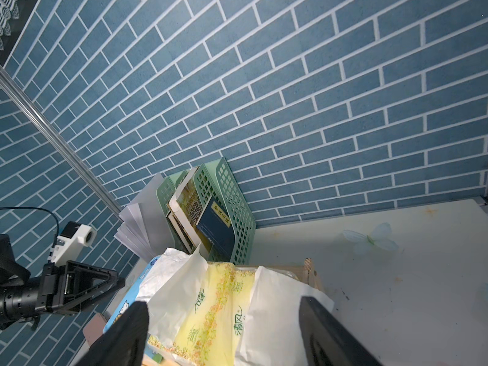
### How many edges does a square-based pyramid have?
Eight edges

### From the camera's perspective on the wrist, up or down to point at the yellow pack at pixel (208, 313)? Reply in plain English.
Head down to aim at the yellow pack at pixel (208, 313).

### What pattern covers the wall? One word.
Brick

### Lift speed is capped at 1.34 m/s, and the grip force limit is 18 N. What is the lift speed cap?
1.34 m/s

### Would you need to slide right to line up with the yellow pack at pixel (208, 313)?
no

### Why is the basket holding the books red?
The basket holding the books is green, not red.

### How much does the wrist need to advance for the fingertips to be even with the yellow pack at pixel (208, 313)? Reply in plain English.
About 10.7 centimetres along the axis.

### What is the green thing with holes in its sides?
A plastic basket

